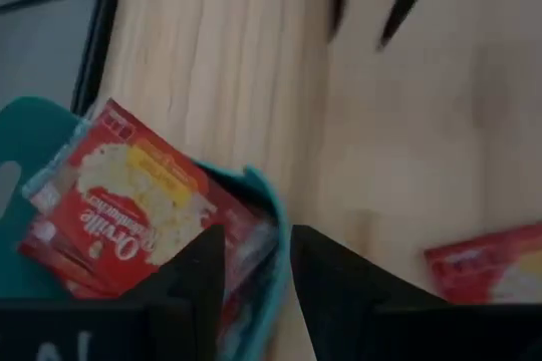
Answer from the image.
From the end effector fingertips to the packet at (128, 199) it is 152 mm.
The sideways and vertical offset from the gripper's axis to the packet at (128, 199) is 86 mm left and 35 mm down.
